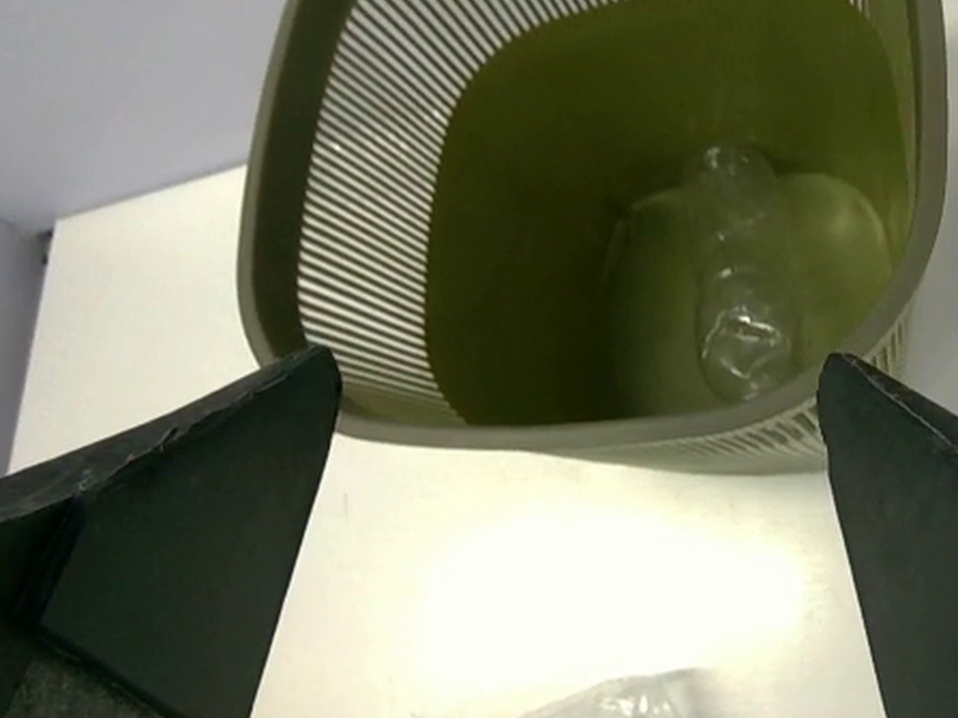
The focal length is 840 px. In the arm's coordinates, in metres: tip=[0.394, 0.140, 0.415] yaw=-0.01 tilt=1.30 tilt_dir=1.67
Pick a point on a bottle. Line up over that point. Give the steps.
Bottle: at (749, 294)
Where the gripper would land: (862, 545)
Error right in the picture: about -0.044 m
Error up in the picture: about 0.142 m
Picture right, in the arm's axes = (cos(yaw), sin(yaw)) = (cos(-0.01), sin(-0.01)) = (1.000, -0.010)
Picture up, in the arm's axes = (-sin(yaw), cos(yaw)) = (0.010, 1.000)
Move = error right * picture right + error up * picture up = -0.044 * (1.000, -0.010) + 0.142 * (0.010, 1.000) = (-0.043, 0.142) m
Goal = tip + move = (0.394, 0.140) + (-0.043, 0.142) = (0.351, 0.282) m
Length of the move = sqrt((-0.043)^2 + 0.142^2) = 0.148 m
Lined up before moving (within 0.02 m)? 0.148 >= 0.02, so no
